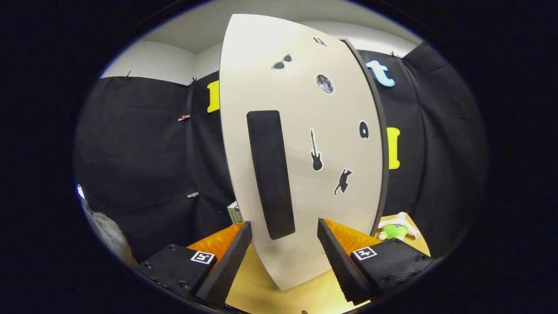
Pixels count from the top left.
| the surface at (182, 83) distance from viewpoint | 78.2 cm. |
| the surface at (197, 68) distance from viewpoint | 80.2 cm. |
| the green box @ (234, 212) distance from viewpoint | 59.5 cm. |
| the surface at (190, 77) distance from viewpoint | 82.8 cm. |
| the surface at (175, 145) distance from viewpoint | 79.1 cm. |
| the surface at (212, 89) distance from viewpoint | 79.5 cm. |
